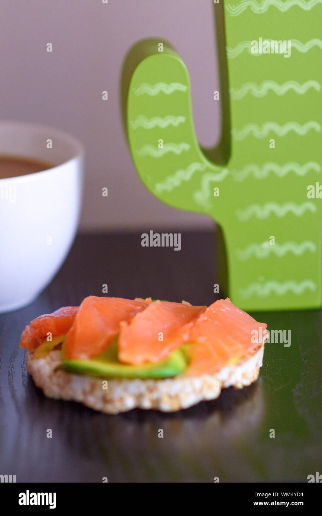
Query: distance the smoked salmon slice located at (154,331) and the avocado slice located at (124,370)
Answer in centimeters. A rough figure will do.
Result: 2
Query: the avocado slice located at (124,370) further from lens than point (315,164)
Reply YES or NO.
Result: NO
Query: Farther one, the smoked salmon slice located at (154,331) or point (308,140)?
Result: point (308,140)
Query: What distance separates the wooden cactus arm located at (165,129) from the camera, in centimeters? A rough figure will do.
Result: 40
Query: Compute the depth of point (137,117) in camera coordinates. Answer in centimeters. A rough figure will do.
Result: 40
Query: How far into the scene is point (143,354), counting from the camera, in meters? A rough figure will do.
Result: 0.34
